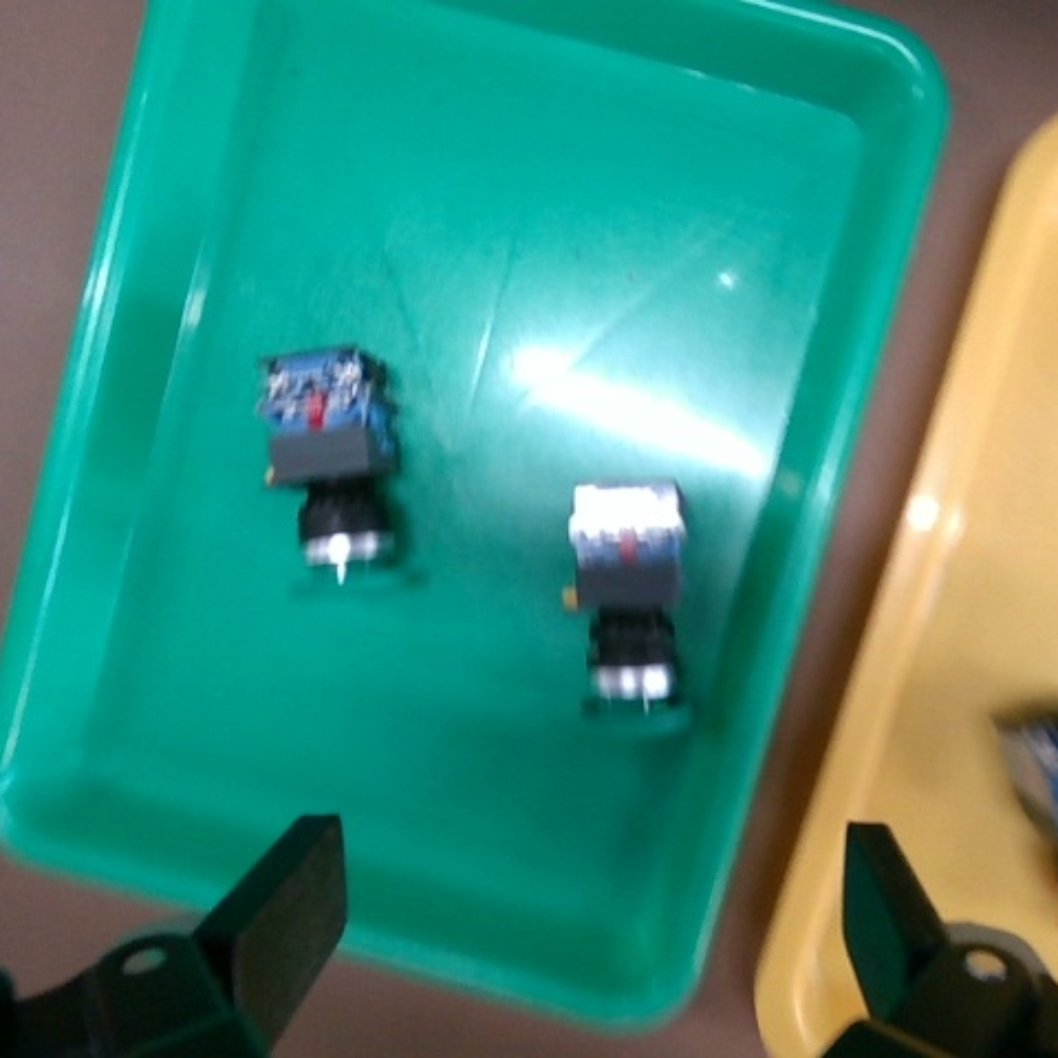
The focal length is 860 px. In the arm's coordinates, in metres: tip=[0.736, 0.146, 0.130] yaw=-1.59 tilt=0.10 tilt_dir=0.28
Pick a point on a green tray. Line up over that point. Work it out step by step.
Green tray: at (616, 225)
Spot straight below the gripper: (631, 713)
Offset right in the picture ≈ -0.004 m
Offset up in the picture ≈ 0.161 m
Picture right, in the arm's axes = (cos(yaw), sin(yaw)) = (cos(-1.59), sin(-1.59)) = (-0.019, -1.000)
Picture up, in the arm's axes = (-sin(yaw), cos(yaw)) = (1.000, -0.019)
Move = offset right * picture right + offset up * picture up = -0.004 * (-0.019, -1.000) + 0.161 * (1.000, -0.019) = (0.161, 0.001) m
Goal = tip + move = (0.736, 0.146) + (0.161, 0.001) = (0.897, 0.147) m
Distance to move = sqrt(0.161^2 + 0.001^2) = 0.161 m
Already lined up (within 0.02 m)? 0.161 >= 0.02, so no
